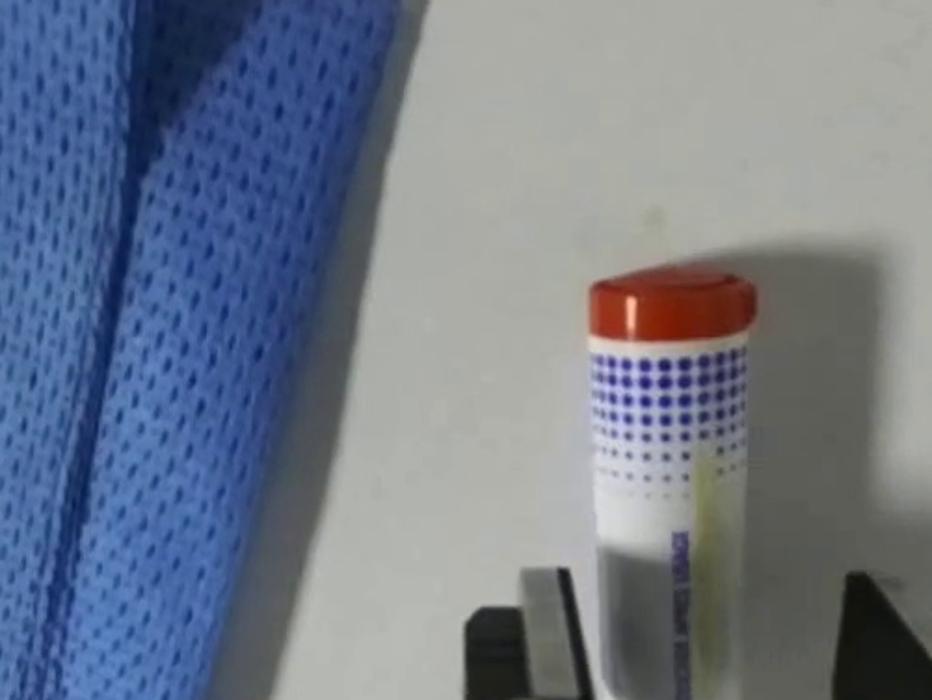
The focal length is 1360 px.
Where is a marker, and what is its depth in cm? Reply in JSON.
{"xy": [666, 311], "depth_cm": 16.2}
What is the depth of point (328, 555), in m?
0.20
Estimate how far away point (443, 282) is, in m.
0.19
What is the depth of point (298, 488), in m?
0.20
